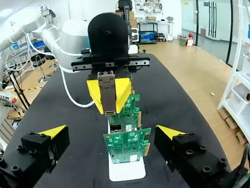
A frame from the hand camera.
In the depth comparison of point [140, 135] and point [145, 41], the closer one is point [140, 135].
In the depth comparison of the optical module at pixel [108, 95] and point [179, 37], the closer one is the optical module at pixel [108, 95].
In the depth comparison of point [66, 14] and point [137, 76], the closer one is point [137, 76].
